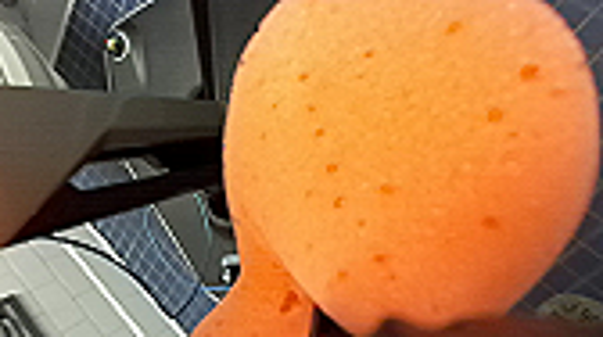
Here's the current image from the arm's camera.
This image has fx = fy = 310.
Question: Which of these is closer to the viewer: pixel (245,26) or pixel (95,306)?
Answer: Pixel (245,26)

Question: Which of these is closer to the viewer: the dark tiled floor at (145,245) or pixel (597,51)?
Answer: Pixel (597,51)

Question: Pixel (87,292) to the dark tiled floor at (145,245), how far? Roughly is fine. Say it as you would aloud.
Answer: Twenty-nine centimetres

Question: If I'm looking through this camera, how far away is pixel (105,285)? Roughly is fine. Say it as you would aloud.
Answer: One hundred six centimetres

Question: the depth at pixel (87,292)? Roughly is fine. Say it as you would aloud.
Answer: One hundred four centimetres

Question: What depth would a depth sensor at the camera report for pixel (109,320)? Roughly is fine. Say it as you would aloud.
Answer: One hundred two centimetres

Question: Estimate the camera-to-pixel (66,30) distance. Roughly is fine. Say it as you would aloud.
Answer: One hundred two centimetres

